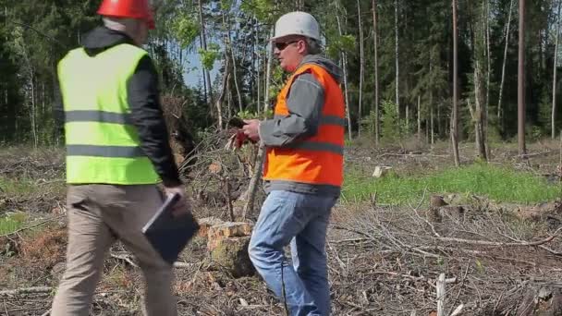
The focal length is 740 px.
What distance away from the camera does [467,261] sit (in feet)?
20.2

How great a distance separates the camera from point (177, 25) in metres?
11.7

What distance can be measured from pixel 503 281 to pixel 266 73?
210 inches

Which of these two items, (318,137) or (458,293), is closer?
(318,137)

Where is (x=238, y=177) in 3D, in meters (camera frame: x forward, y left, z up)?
(9.10, 0.52, -0.25)

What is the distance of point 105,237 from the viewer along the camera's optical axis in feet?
12.5

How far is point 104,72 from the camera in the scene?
3.67m

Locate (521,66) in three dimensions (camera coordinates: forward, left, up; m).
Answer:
(24.62, -8.05, 3.04)

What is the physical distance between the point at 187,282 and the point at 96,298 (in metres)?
0.80

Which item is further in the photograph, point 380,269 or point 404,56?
point 404,56

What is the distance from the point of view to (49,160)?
21.2 metres

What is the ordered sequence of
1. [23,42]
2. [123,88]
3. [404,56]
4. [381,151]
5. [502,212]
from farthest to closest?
1. [404,56]
2. [23,42]
3. [381,151]
4. [502,212]
5. [123,88]

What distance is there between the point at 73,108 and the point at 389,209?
209 inches

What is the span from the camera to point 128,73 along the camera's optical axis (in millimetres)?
3627

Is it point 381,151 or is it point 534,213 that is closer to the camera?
point 534,213

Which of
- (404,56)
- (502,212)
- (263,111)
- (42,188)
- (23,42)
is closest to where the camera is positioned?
(502,212)

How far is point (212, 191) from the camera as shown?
9.21 m

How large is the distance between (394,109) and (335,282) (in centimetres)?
3428

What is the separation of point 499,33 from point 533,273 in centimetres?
4859

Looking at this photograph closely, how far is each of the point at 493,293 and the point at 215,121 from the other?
5634 millimetres

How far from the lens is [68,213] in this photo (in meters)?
3.80

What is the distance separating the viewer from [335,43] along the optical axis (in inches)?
487

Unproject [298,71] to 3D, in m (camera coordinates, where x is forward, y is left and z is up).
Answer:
(4.16, -0.10, 0.49)
